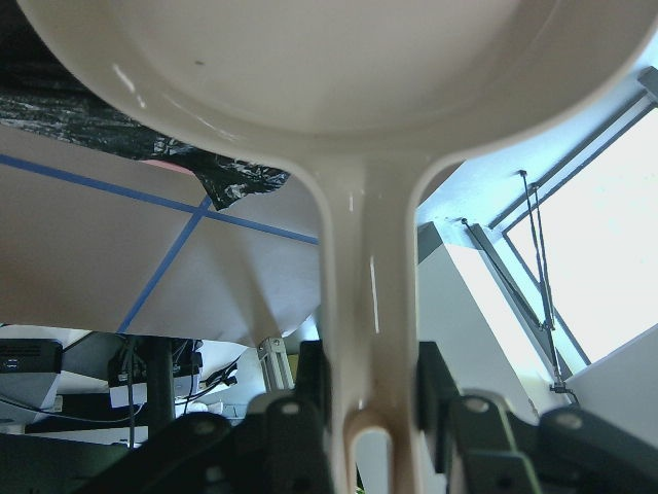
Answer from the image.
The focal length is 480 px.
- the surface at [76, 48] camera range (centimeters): 14.0
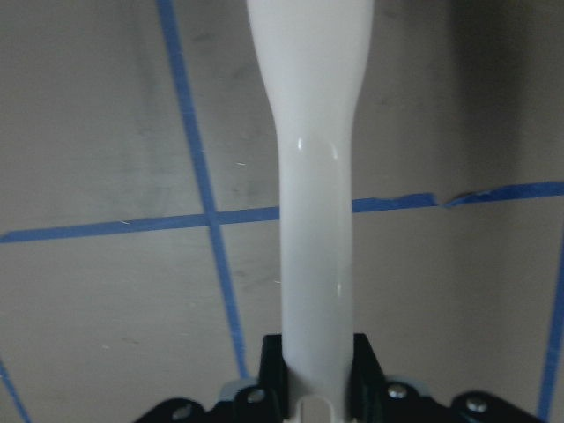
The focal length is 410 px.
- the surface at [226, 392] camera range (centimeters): 11.7
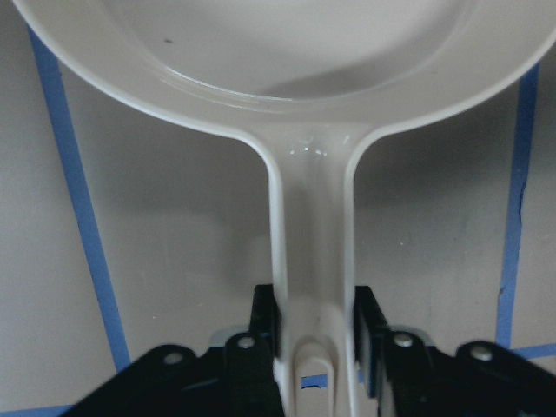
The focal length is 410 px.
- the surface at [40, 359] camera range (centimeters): 24.2
